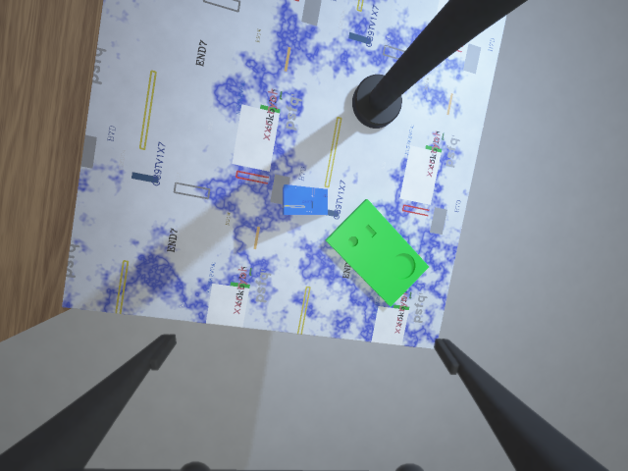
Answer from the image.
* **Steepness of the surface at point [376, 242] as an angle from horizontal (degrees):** 1
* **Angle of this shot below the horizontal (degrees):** 80
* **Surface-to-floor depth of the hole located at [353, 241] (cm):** 0.8
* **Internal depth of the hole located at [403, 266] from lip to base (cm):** 0.6
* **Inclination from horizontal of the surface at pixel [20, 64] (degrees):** 90
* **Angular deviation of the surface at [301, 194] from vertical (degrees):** 49
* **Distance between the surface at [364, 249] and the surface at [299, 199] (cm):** 16.0
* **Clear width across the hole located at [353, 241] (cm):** 2.0
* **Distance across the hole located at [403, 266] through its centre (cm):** 5.1
